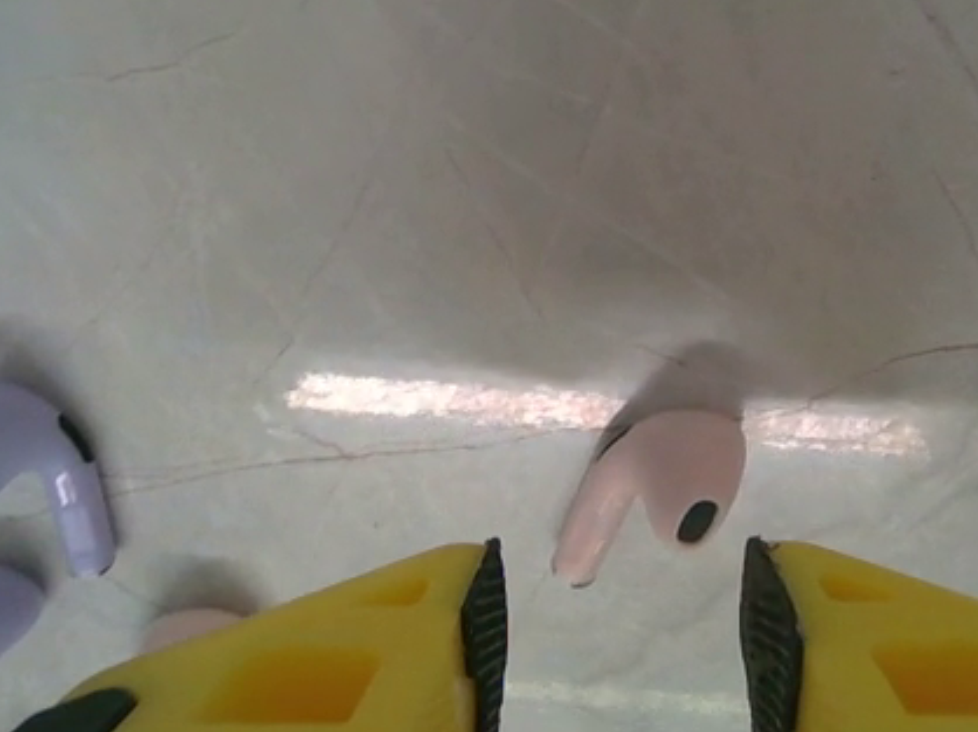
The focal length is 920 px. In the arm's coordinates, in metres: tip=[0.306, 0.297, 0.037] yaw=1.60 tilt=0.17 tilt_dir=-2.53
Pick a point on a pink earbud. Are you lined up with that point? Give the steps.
Pink earbud: at (653, 487)
Spot straight below the gripper: (634, 488)
Gap right in the image ≈ 0.003 m
Gap up in the image ≈ 0.001 m
Image right, in the arm's axes = (cos(yaw), sin(yaw)) = (cos(1.60), sin(1.60)) = (-0.029, 1.000)
Image up, in the arm's axes = (-sin(yaw), cos(yaw)) = (-1.000, -0.029)
Move = gap right × image right + gap up × image up = 0.003 × (-0.029, 1.000) + 0.001 × (-1.000, -0.029) = (-0.001, 0.003) m
Target = tip + move = (0.306, 0.297) + (-0.001, 0.003) = (0.305, 0.300) m
Distance to move = √((-0.001)² + 0.003²) = 0.003 m
Lined up (within 0.02 m)? 0.003 < 0.02, so yes
